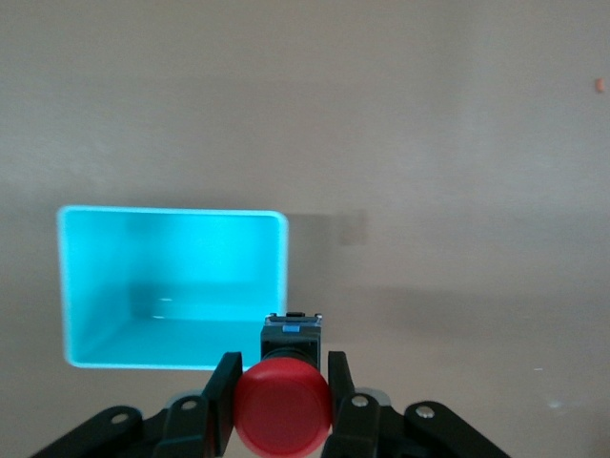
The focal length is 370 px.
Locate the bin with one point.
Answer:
(172, 214)

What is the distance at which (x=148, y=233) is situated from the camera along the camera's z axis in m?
0.30

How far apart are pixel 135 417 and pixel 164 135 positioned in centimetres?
23.6

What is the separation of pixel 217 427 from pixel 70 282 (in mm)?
174

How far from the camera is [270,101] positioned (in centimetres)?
29.2

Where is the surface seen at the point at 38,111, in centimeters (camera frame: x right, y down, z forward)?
(-21.3, -9.7, 29.0)

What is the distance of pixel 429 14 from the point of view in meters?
0.28

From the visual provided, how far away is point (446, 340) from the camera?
1.045ft

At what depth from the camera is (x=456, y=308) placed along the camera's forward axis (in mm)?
315

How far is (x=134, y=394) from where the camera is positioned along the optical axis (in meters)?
0.32

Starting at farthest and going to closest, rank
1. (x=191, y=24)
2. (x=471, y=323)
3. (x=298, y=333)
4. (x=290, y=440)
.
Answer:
1. (x=471, y=323)
2. (x=191, y=24)
3. (x=298, y=333)
4. (x=290, y=440)

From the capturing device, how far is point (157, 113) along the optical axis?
0.956 feet

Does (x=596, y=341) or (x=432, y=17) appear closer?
(x=432, y=17)

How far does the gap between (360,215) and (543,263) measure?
0.16 meters

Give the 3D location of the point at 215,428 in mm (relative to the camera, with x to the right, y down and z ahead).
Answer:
(-31, 65, 122)

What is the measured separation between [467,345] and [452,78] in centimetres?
22.4

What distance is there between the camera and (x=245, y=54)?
0.941 feet

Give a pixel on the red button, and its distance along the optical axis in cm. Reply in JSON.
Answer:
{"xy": [283, 412], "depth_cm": 13.6}

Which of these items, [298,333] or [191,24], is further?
[191,24]
